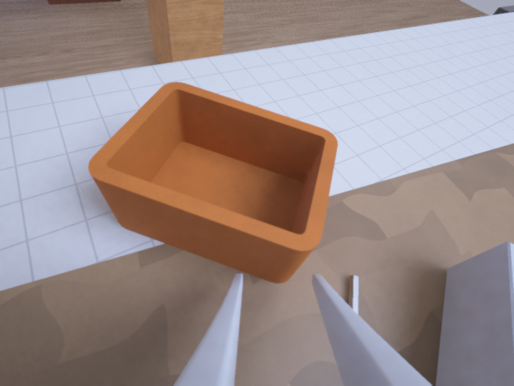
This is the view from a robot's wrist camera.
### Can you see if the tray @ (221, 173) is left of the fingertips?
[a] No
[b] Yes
[b] Yes

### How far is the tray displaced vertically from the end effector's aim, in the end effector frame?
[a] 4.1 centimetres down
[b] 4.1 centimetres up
[b] 4.1 centimetres up

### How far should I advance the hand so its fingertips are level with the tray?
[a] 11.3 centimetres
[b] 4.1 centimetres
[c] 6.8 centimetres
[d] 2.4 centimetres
[c] 6.8 centimetres

